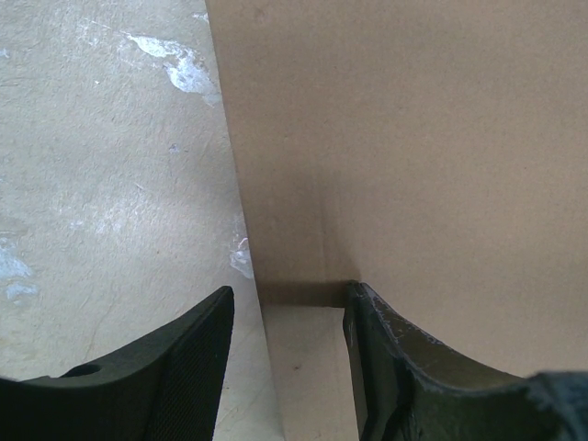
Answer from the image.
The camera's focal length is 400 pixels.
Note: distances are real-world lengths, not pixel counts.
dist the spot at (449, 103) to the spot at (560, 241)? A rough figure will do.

That's roughly 0.08 meters.

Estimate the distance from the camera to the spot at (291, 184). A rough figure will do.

Roughly 0.15 meters.

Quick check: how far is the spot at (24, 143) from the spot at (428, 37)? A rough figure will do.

About 0.17 meters apart.

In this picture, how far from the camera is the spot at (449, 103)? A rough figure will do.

The camera is 0.14 meters from the spot at (449, 103).

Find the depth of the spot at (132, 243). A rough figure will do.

It's roughly 0.19 meters from the lens.

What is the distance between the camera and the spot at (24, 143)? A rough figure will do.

Around 0.17 meters.

